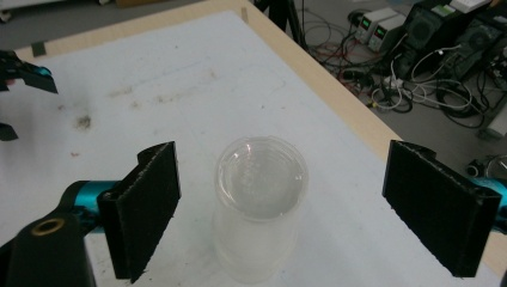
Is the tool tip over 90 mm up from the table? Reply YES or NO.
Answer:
YES
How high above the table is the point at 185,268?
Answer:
approximately 0 mm
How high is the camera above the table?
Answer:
approximately 304 mm
